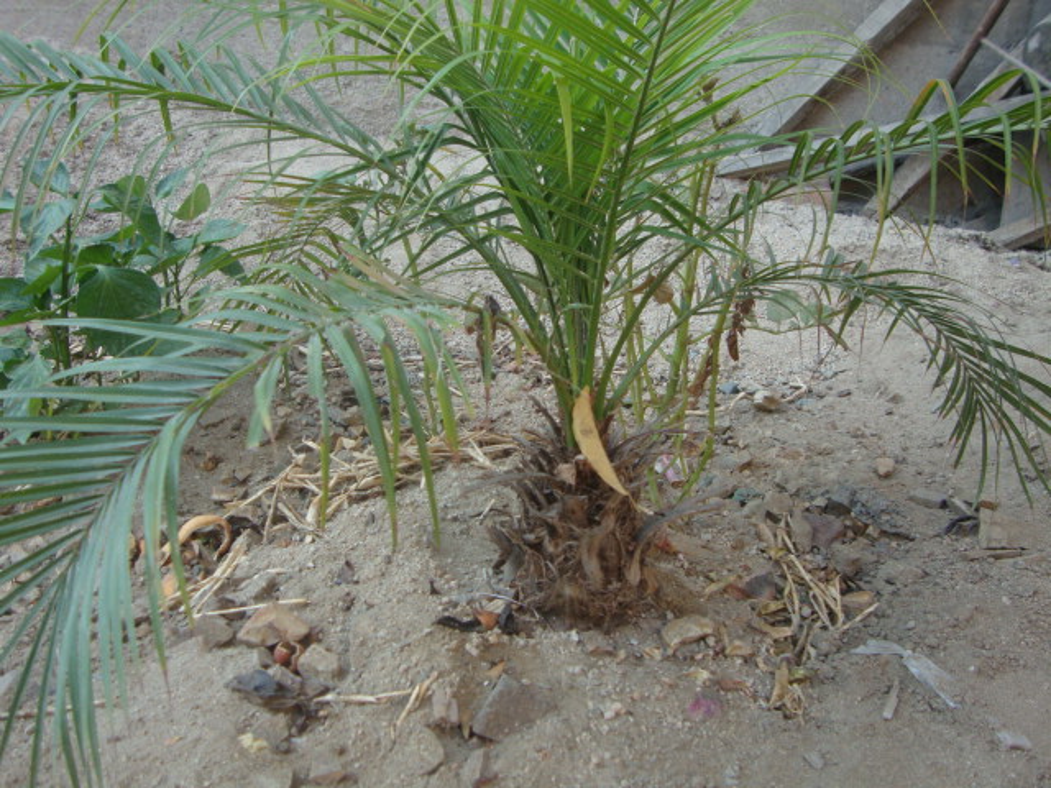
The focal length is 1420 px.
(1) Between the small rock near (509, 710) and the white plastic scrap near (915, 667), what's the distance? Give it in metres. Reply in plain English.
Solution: roughly 0.37 metres
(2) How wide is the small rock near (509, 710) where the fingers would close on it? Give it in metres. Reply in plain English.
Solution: Just about 0.04 metres.
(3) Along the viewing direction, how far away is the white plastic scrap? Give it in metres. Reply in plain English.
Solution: Approximately 1.25 metres.
